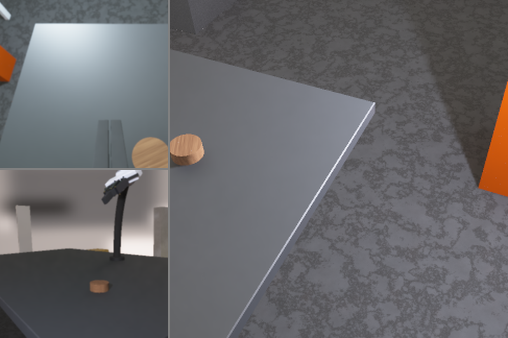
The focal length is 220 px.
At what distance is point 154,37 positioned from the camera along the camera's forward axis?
42.0cm

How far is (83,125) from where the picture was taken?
0.392 m

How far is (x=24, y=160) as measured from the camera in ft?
1.310

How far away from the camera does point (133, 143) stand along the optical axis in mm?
356

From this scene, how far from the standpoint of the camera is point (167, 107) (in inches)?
14.22

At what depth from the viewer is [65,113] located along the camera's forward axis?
411 millimetres
